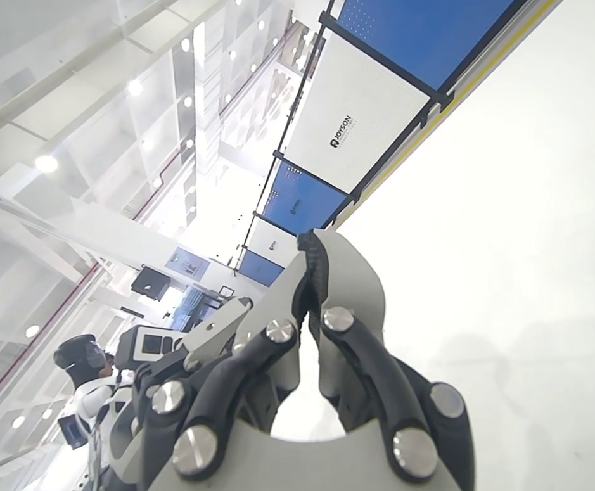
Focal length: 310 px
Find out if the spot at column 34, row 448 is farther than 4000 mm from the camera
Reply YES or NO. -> YES.
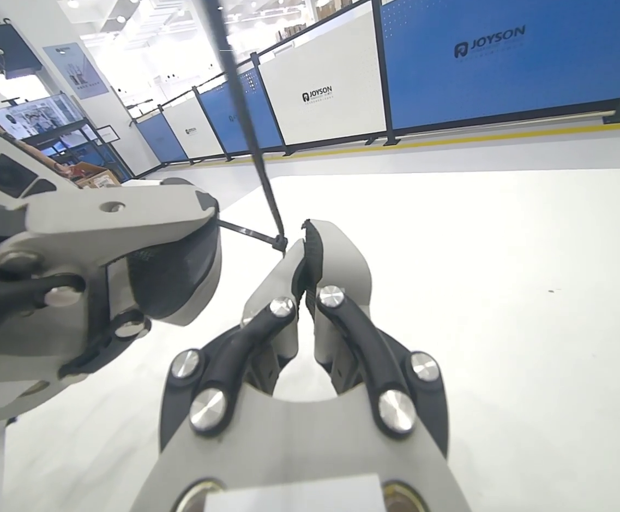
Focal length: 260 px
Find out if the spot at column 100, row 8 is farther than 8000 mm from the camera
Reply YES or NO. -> NO.
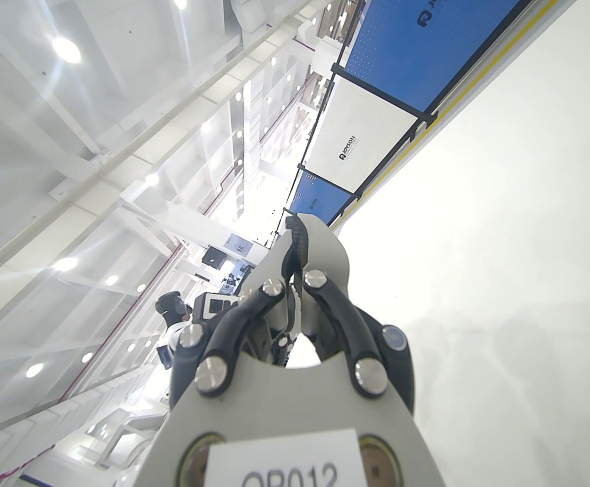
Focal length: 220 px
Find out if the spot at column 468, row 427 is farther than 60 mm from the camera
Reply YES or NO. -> YES.
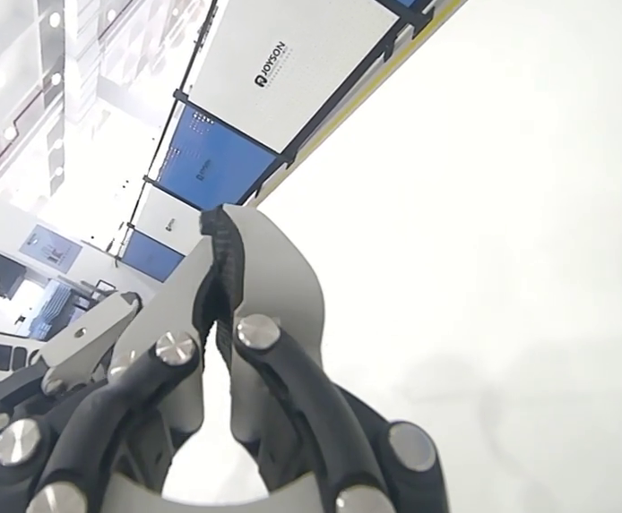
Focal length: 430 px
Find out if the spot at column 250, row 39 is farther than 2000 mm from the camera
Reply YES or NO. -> YES.
